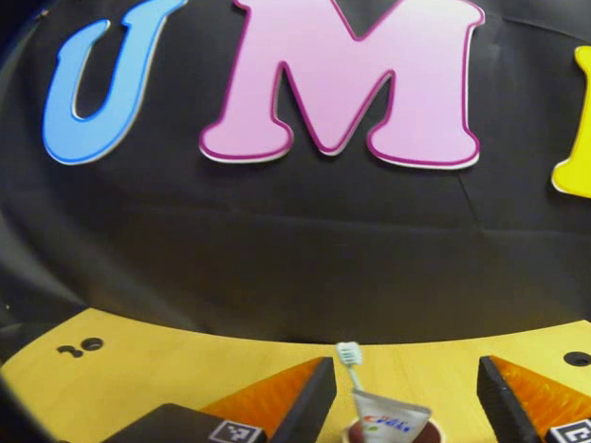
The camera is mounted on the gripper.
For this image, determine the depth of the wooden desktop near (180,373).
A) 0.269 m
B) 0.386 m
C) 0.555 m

B)

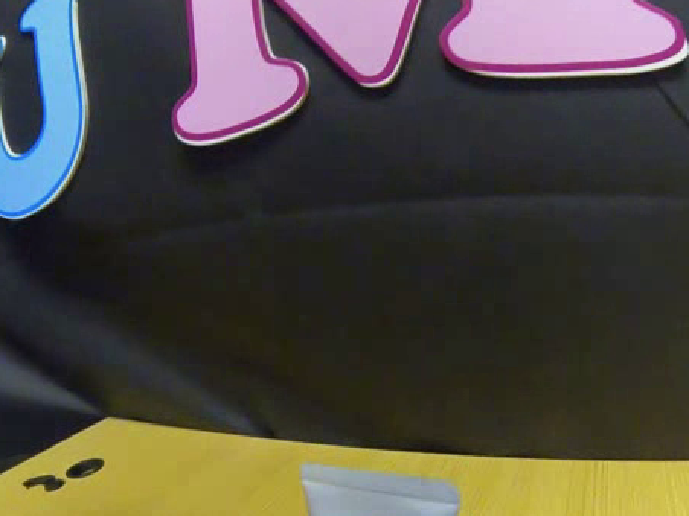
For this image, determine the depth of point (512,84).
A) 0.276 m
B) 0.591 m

A)

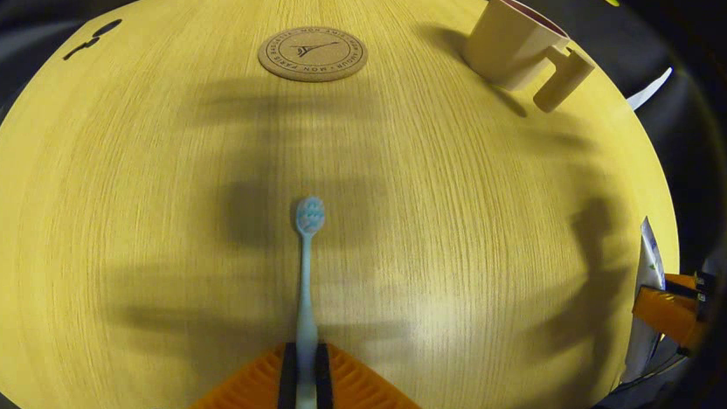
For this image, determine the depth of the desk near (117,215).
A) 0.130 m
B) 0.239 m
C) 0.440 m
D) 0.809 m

A)

